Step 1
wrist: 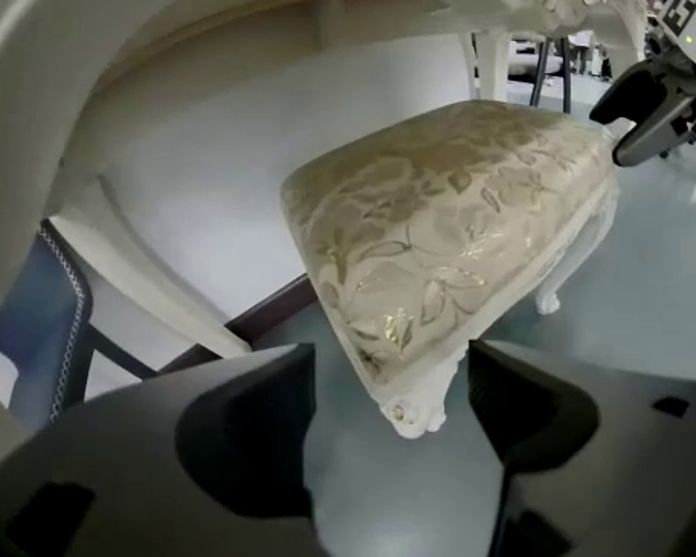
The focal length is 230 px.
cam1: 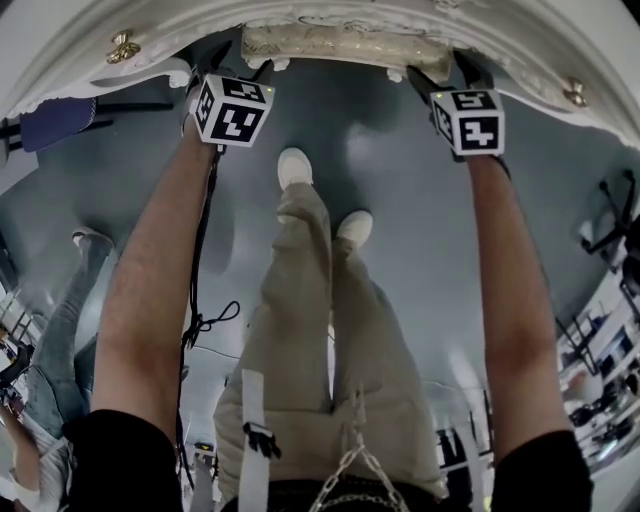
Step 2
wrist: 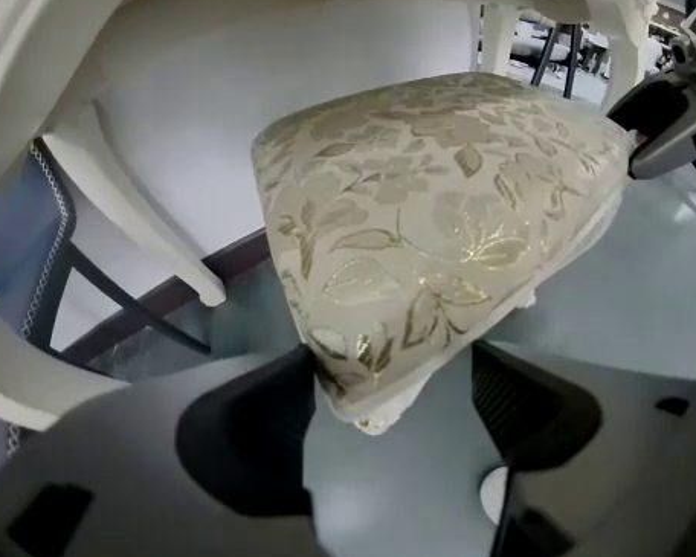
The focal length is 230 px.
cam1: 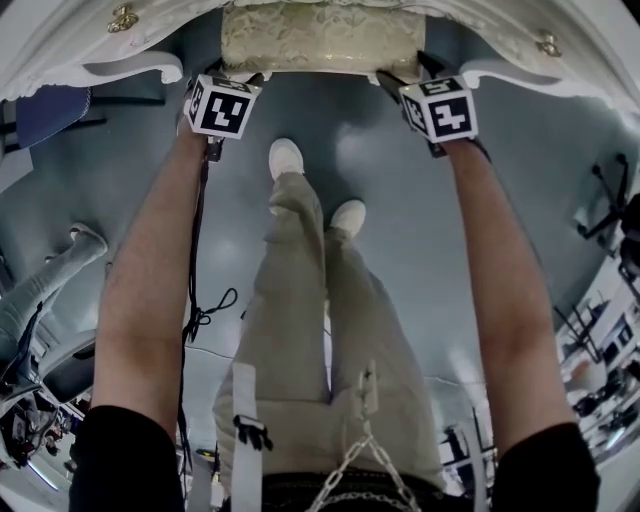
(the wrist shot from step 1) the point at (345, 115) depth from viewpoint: 47cm
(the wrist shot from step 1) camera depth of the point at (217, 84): 34cm
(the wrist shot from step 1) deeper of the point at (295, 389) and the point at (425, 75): the point at (425, 75)
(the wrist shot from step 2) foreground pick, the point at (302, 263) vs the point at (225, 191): the point at (302, 263)
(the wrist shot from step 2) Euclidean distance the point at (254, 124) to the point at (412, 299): 57cm
